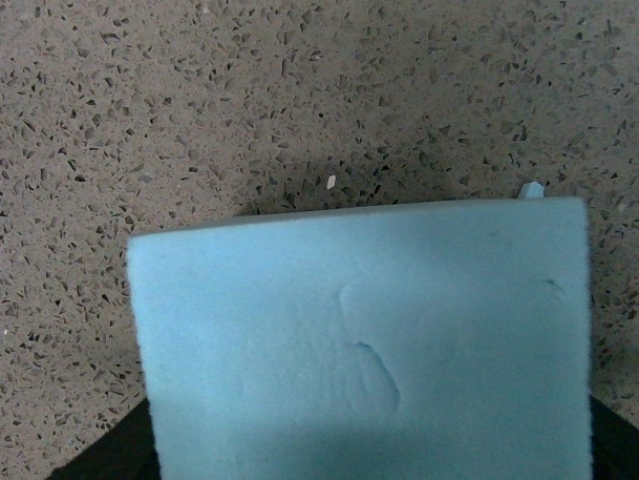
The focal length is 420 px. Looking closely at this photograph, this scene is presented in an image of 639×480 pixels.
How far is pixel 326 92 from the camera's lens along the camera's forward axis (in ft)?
0.343

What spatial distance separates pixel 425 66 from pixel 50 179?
3.97 inches

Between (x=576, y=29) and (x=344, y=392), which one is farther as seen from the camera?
(x=576, y=29)

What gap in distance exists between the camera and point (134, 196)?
108mm

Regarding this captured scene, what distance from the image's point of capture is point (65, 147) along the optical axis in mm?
108

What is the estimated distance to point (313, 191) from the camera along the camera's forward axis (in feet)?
0.349

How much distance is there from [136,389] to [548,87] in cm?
13.2

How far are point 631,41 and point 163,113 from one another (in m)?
0.116

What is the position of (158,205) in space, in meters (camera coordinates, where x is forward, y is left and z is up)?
(0.108, 0.042, 0.009)

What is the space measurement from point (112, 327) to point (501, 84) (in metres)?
0.118

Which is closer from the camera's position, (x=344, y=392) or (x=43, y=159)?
(x=344, y=392)

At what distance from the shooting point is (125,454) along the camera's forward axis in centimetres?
6.1

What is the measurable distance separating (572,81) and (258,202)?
83 millimetres

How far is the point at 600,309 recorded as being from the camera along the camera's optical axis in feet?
0.348

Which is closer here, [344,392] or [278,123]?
[344,392]

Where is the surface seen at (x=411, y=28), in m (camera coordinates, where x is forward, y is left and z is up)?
(0.103, -0.023, 0.052)

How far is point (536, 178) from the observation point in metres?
0.104

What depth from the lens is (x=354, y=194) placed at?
0.348 feet

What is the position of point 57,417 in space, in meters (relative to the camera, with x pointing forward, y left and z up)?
(0.114, 0.073, -0.050)

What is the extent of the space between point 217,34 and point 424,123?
2.22 inches

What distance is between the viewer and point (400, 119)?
104 millimetres
